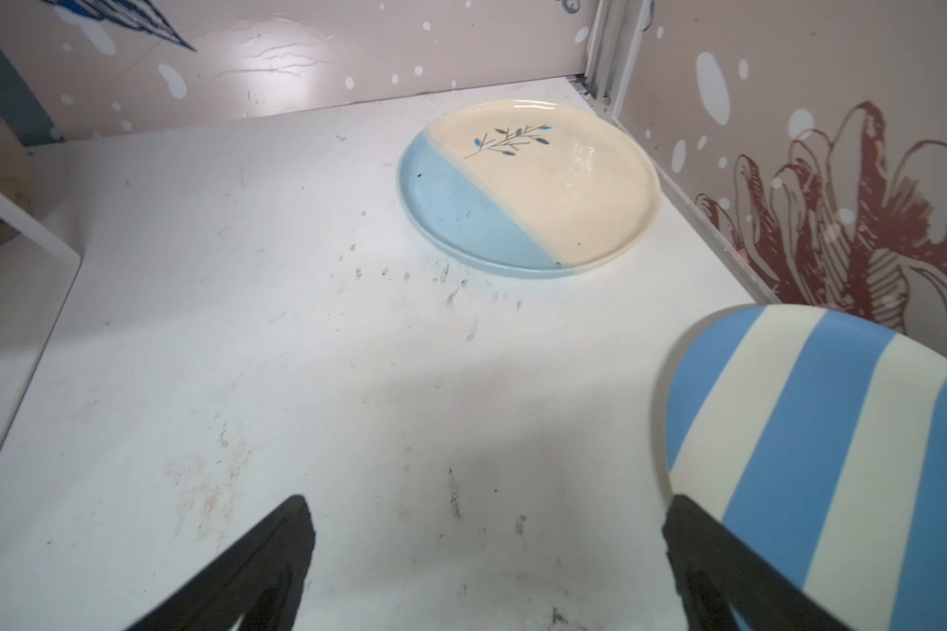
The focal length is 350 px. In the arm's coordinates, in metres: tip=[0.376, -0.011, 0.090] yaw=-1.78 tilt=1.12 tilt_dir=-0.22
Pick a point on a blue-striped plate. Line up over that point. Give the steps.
Blue-striped plate: at (833, 436)
Where the gripper would land: (479, 551)
Error right in the image ≈ 0.186 m
Error up in the image ≈ 0.049 m
Image right, in the arm's axes = (cos(yaw), sin(yaw)) = (cos(-1.78), sin(-1.78)) = (-0.208, -0.978)
Image up, in the arm's axes = (-sin(yaw), cos(yaw)) = (0.978, -0.208)
Move = error right × image right + error up × image up = 0.186 × (-0.208, -0.978) + 0.049 × (0.978, -0.208) = (0.009, -0.192) m
New position = tip + move = (0.376, -0.011) + (0.009, -0.192) = (0.385, -0.203) m
Distance to move = √(0.009² + (-0.192)²) = 0.192 m
Lined up already (within 0.02 m)? 0.192 ≥ 0.02, so no
